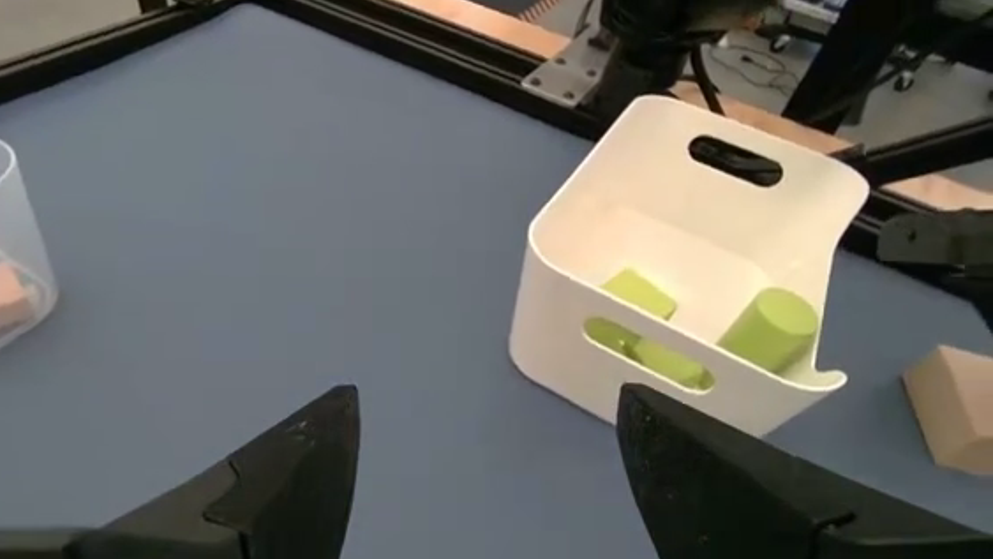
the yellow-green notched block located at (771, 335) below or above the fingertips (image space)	above
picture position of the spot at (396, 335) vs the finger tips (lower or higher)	higher
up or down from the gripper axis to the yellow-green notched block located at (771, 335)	down
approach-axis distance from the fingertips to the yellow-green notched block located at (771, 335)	14 cm
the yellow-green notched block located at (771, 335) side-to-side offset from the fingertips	right 14 cm
